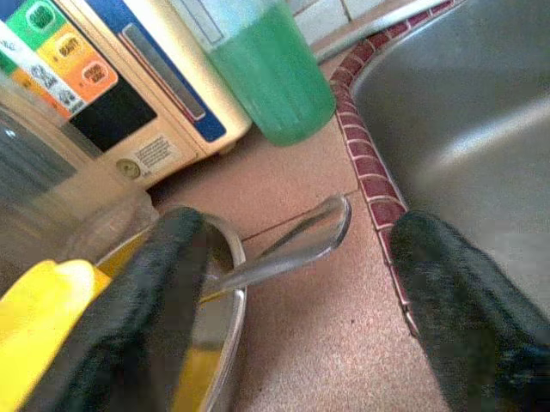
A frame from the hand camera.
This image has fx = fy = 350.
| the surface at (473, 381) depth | 0.06 m |
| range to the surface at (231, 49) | 0.20 m |
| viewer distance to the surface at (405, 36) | 0.29 m |
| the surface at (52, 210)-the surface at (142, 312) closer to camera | The surface at (142, 312) |
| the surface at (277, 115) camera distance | 0.23 m |
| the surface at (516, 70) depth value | 0.30 m |
